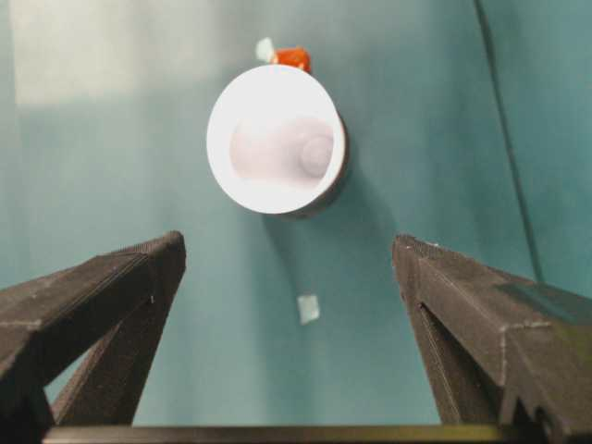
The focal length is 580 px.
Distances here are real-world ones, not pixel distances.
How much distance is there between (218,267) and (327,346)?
0.09 metres

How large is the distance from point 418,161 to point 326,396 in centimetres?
16.9

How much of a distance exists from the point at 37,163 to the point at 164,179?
0.10 metres

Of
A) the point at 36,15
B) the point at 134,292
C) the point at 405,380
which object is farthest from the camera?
the point at 36,15

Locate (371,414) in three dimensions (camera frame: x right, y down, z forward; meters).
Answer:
(0.041, 0.108, 0.375)

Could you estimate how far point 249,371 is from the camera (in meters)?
0.38

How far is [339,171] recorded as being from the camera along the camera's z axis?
0.33 m

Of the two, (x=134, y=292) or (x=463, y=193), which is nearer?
(x=134, y=292)

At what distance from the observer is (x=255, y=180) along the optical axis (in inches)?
13.39

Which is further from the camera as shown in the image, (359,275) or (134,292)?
(359,275)

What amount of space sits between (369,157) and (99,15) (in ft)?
0.74

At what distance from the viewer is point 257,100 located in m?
0.33

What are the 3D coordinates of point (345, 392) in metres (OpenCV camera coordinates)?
(0.025, 0.094, 0.378)

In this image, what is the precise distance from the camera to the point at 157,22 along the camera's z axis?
1.368ft

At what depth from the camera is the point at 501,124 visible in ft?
1.29

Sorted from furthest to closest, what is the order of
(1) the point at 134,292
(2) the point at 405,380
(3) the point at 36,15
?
(3) the point at 36,15, (2) the point at 405,380, (1) the point at 134,292

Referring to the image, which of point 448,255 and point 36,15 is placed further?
point 36,15

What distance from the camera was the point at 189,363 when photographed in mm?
387

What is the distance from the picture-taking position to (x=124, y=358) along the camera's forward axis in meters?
0.10

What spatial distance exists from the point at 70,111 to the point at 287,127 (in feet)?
0.55

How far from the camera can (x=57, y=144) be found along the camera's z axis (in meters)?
0.41

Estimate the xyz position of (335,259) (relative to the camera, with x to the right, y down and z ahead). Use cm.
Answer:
(1.8, 0.7, 38.9)

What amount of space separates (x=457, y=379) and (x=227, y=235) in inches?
12.22
